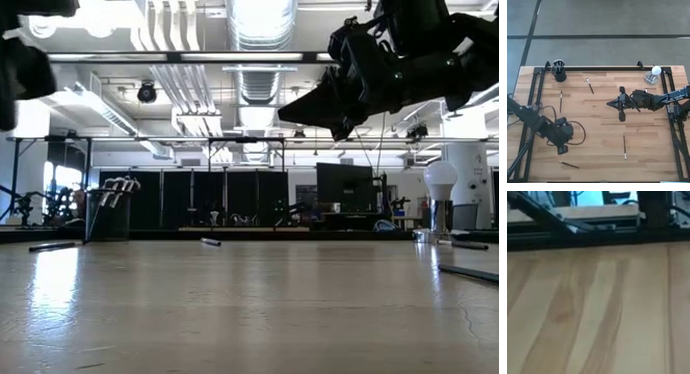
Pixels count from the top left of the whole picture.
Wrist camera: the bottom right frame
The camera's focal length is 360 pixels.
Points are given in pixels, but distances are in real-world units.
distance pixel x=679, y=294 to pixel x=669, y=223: 6.6 inches
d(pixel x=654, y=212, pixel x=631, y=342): 10.1 inches
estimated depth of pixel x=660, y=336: 14.8 inches
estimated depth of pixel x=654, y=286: 18.2 inches
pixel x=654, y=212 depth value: 22.1 inches
